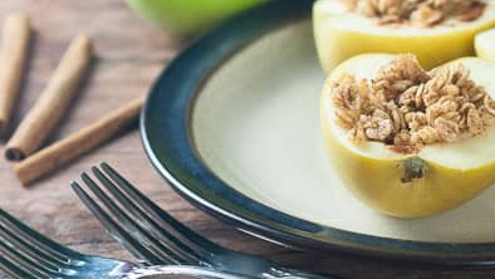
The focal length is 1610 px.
<question>How wide does the cinnamon stick near (78, 143) measure? In cm, please. Answer in a sentence.</question>
<answer>The breadth of the cinnamon stick near (78, 143) is about 0.8 centimeters.</answer>
<question>Report the depth value at the cinnamon stick near (78, 143). In cm, please. Answer in a sentence.</question>
<answer>The camera is separated from the cinnamon stick near (78, 143) by 59.8 centimeters.</answer>
<question>Camera-to-baked apple half near (424, 130) range? In cm, please. Answer in a sentence.</question>
<answer>Measured from the camera, the baked apple half near (424, 130) is 51.7 centimeters away.</answer>
